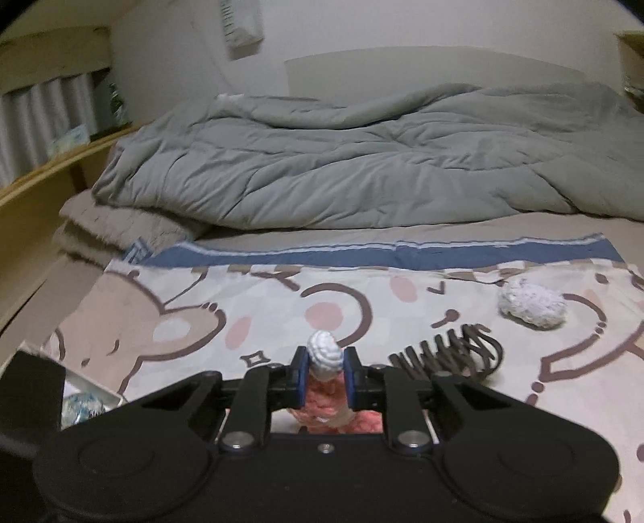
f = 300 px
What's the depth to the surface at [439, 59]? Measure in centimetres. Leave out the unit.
74.9
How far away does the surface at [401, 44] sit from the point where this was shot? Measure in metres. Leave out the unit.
0.759
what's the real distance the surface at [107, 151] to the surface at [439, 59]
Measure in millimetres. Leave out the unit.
1193
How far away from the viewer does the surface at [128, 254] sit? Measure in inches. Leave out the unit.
21.3
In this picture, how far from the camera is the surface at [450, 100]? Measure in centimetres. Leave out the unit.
70.3
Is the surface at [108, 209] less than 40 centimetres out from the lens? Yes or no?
No.
